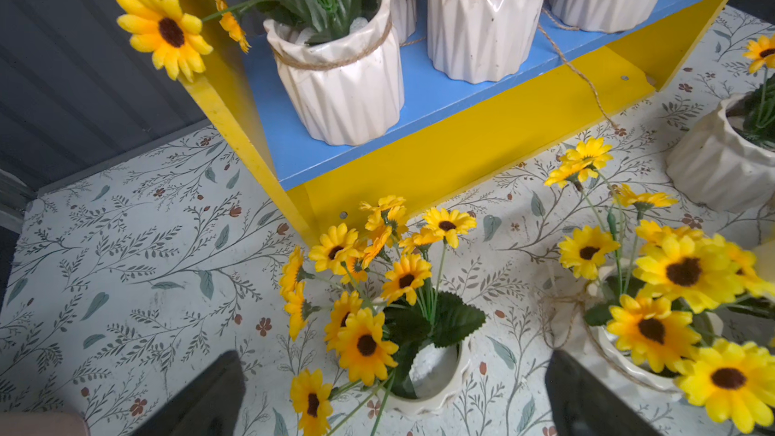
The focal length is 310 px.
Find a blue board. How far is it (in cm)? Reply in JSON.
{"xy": [437, 96], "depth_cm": 26.3}
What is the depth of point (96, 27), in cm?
38.8
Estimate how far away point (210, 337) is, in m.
0.320
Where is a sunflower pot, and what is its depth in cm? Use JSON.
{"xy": [342, 77], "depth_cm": 19.5}
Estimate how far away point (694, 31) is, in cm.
36.6
